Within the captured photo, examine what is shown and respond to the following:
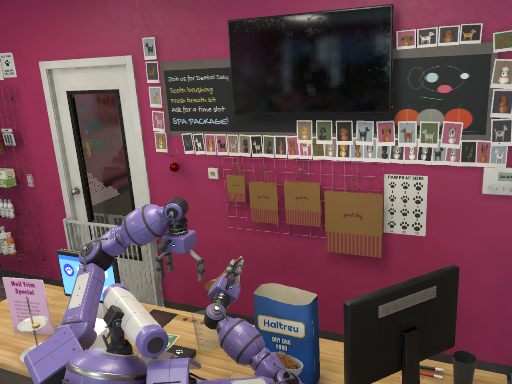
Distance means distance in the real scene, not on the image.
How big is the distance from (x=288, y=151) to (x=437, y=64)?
104.1cm

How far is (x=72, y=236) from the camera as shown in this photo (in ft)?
13.96

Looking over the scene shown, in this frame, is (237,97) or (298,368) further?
(237,97)

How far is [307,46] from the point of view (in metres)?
2.82

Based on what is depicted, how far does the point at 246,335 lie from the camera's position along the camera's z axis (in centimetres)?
154.2

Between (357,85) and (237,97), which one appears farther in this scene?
(237,97)

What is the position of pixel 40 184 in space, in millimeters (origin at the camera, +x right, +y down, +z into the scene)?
(-1927, -67, 4277)

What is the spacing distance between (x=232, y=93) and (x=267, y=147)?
16.76 inches

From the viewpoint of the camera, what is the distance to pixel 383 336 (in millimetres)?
1545

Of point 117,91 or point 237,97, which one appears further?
point 117,91

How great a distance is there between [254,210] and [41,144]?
2.08 m

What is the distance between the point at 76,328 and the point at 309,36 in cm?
208.1

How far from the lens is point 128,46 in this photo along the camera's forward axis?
3479 millimetres

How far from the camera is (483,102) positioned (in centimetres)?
260.3

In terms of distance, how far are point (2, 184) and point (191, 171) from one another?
1882 millimetres

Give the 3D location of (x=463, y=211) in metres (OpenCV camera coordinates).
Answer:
(1.223, 0.115, 2.818)

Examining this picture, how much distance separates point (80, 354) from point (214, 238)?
237.6cm

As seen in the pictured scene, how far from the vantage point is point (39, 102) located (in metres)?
4.00

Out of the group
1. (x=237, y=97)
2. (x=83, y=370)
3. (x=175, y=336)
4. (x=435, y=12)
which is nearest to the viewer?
(x=83, y=370)

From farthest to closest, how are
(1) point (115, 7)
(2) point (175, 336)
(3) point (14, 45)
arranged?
(3) point (14, 45) > (1) point (115, 7) > (2) point (175, 336)

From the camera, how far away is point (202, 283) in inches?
149.93

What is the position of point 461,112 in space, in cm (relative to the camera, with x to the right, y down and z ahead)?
(114.4, -44.3, 266.3)

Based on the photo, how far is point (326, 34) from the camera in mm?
2757
